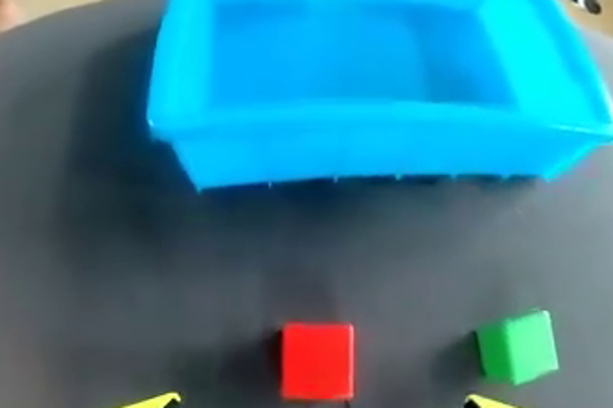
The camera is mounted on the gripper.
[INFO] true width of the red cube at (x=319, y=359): 31 millimetres
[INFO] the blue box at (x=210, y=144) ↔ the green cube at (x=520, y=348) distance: 165 millimetres
